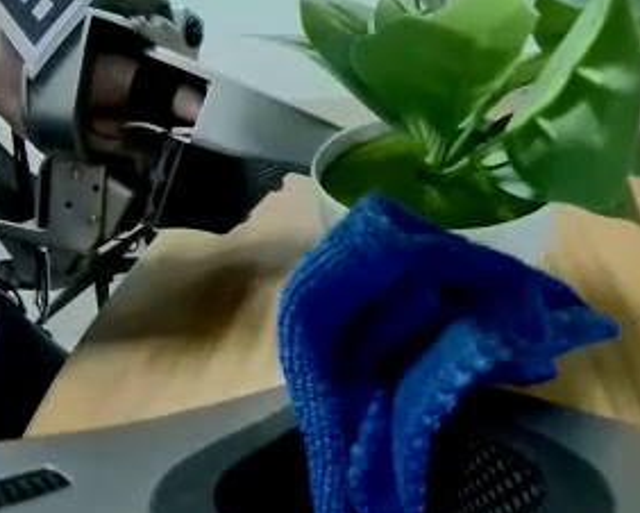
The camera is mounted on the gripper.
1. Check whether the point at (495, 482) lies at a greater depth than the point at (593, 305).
No.
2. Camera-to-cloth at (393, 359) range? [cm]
8.8 centimeters.
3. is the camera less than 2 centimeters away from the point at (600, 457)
No.
